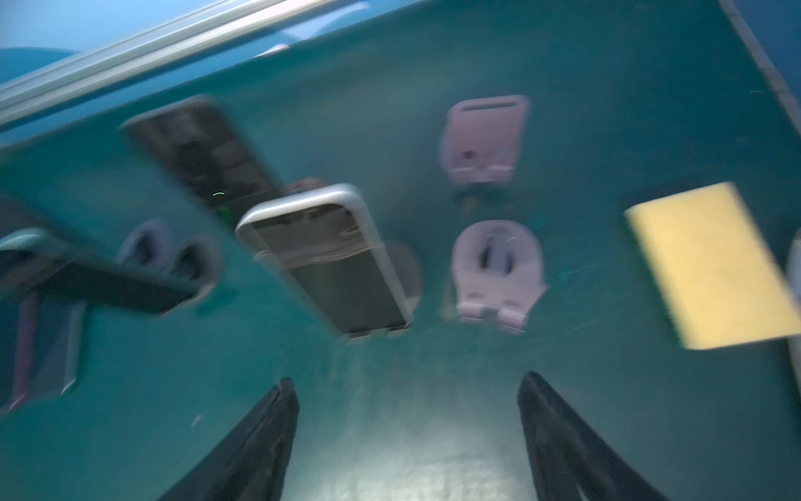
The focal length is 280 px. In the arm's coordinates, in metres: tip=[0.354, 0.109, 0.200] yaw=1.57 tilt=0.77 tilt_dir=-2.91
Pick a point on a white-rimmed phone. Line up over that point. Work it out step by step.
White-rimmed phone: at (310, 234)
Where the gripper would land: (443, 341)
Gap right in the image ≈ -0.065 m
Gap up in the image ≈ 0.066 m
Image right, in the arm's axes = (cos(yaw), sin(yaw)) = (cos(1.57), sin(1.57)) = (0.001, 1.000)
Image up, in the arm's axes = (-sin(yaw), cos(yaw)) = (-1.000, 0.001)
Move = gap right · image right + gap up · image up = -0.065 · (0.001, 1.000) + 0.066 · (-1.000, 0.001) = (-0.066, -0.065) m
Target = tip + move = (0.354, 0.109) + (-0.066, -0.065) = (0.288, 0.044) m
Length of the move = √((-0.066)² + (-0.065)²) = 0.093 m
Lined up to begin with (within 0.02 m)? 0.093 ≥ 0.02, so no
